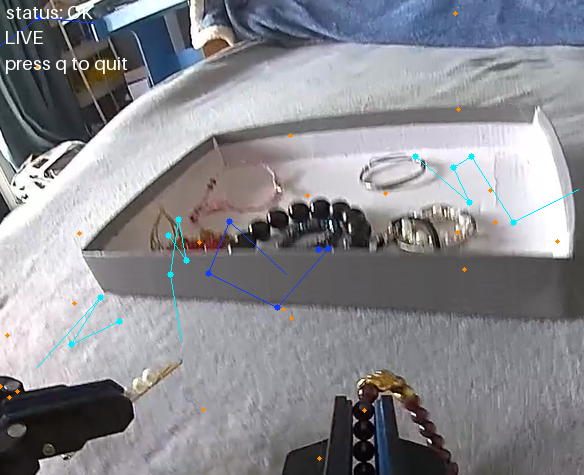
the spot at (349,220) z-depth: 27 cm.
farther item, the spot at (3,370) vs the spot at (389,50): The spot at (389,50).
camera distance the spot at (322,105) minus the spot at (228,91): -21 cm.
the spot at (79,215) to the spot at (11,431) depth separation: 33 cm.
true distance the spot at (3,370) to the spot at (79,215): 22 cm.
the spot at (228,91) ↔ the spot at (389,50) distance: 31 cm.
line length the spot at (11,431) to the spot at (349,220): 21 cm.
